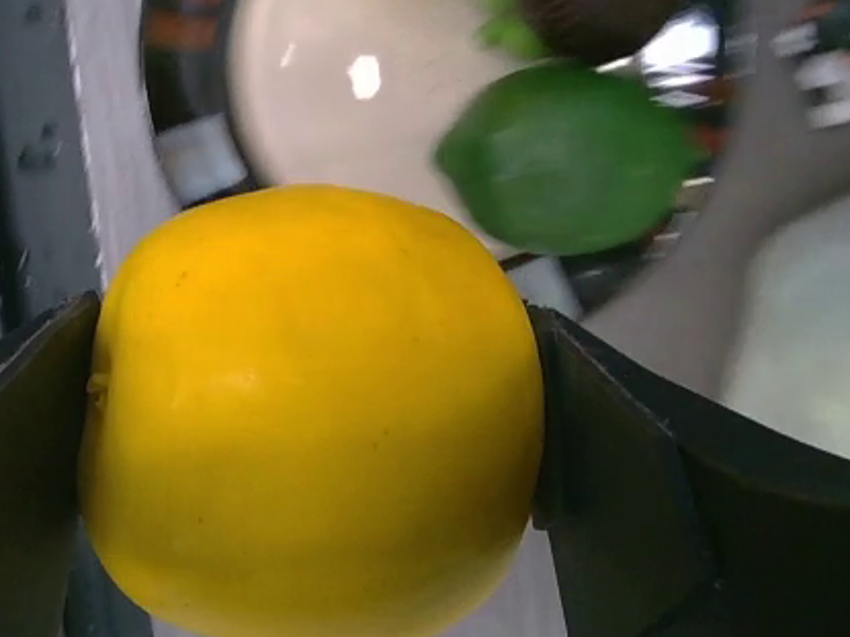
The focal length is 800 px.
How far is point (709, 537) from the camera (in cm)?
7.4
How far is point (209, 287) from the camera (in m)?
0.115
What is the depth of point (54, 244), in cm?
33.2
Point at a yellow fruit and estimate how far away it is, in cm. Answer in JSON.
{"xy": [310, 463], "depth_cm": 10.6}
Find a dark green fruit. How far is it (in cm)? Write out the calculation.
Pixel: (564, 162)
Opposite edges: (481, 90), (649, 228)
Span in the image = √((649 - 481)² + (228 - 90)²) = 217 px
Physical span ≈ 7.3 cm
Depth = focal length · physical span / span in the image = 800 · 7.3 / 217 = 26.9 cm
